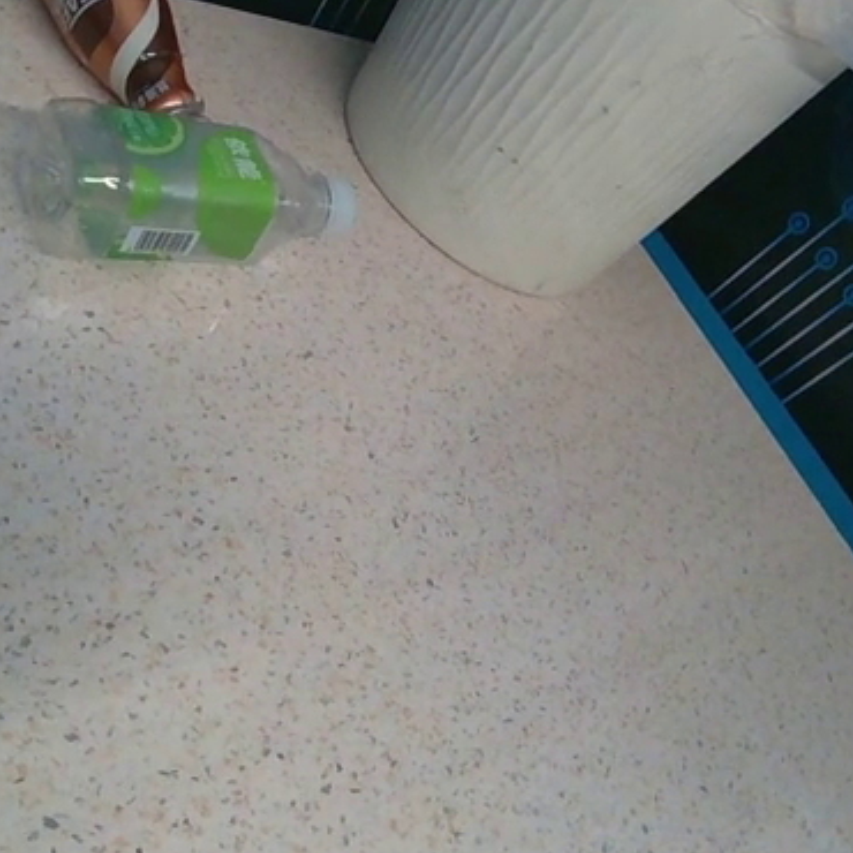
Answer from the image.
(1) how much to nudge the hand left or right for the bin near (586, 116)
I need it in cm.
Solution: 9.0 centimeters to the right
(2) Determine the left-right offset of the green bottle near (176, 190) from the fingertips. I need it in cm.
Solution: 10.4 centimeters to the left
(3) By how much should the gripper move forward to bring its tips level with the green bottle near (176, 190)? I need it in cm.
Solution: about 31.8 centimeters
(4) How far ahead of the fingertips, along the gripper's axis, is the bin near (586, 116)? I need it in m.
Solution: about 0.434 meters
